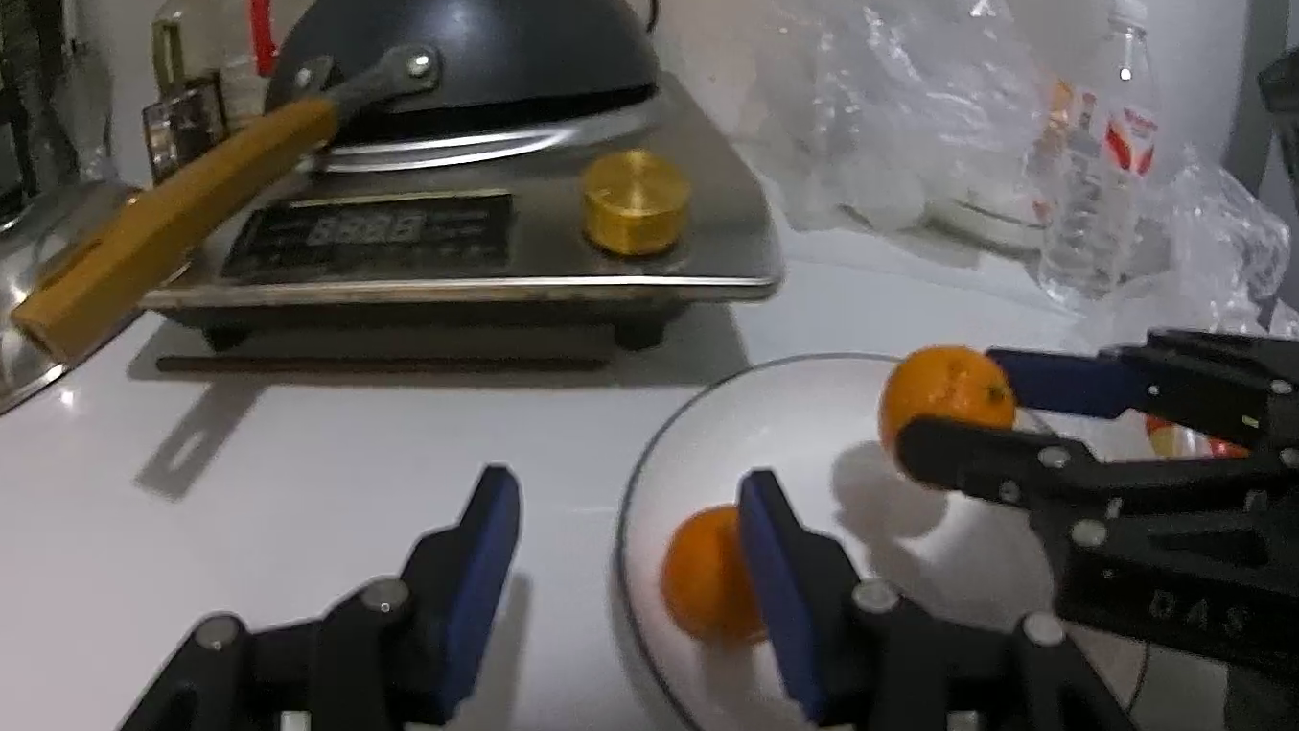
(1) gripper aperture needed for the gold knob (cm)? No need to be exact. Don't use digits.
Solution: four centimetres
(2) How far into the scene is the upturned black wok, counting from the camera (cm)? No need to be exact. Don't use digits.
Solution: twenty-nine centimetres
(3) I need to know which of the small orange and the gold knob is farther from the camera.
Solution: the gold knob
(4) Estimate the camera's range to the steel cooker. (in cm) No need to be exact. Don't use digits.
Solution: twenty-one centimetres
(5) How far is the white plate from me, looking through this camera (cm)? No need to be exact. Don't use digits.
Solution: twenty centimetres
